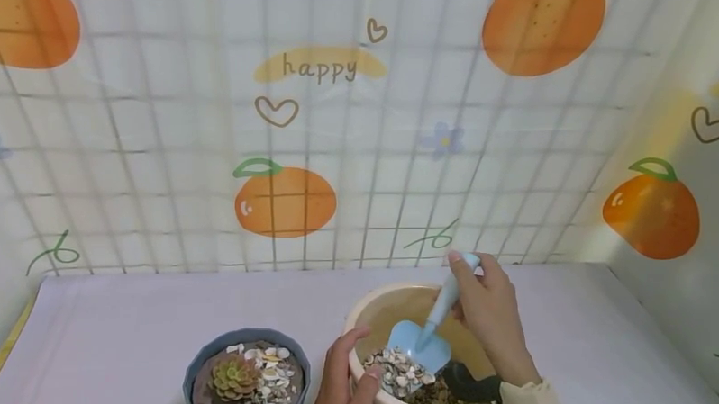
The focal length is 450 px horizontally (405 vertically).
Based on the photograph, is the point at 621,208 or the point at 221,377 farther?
the point at 621,208

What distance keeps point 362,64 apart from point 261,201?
0.281 m

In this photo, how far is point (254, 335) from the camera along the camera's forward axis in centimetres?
55.4

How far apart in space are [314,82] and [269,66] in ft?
0.195

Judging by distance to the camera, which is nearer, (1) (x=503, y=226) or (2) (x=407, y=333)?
(2) (x=407, y=333)

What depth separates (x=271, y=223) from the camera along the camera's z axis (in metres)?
0.722

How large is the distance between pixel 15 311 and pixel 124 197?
10.48 inches

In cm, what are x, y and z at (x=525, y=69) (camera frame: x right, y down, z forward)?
(21.1, -18.9, 57.1)

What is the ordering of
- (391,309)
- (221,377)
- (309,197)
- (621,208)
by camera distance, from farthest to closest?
1. (621,208)
2. (309,197)
3. (391,309)
4. (221,377)

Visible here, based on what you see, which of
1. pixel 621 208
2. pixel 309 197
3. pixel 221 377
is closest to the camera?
pixel 221 377

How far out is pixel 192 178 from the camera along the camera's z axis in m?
0.644

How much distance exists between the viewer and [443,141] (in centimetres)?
63.3

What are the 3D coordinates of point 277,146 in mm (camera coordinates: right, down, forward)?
(-115, -87, 616)

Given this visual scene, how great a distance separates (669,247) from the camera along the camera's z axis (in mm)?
728

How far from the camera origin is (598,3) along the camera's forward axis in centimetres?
52.5

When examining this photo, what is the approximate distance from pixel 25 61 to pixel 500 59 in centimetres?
56.9

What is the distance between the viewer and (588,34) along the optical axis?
0.549 metres

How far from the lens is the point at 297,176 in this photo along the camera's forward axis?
0.661 meters

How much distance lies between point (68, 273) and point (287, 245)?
0.374 metres

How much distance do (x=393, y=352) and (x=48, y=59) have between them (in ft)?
1.785

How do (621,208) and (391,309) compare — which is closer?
(391,309)

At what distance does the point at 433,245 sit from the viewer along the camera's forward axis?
0.805 metres

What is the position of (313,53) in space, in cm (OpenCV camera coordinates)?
(-5.6, -19.9, 52.6)
